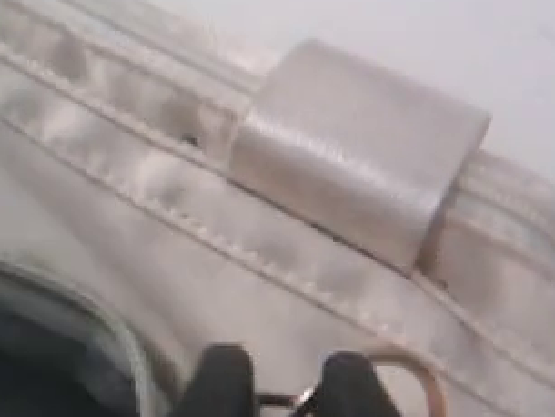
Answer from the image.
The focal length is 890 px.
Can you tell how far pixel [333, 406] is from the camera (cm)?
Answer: 10.0cm.
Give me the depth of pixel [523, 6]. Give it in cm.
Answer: 35.1cm.
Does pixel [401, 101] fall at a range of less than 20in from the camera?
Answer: Yes.
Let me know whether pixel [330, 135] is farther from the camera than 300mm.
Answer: No.
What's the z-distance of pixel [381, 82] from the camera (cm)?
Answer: 16.5cm.
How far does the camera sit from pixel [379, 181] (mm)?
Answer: 153mm.
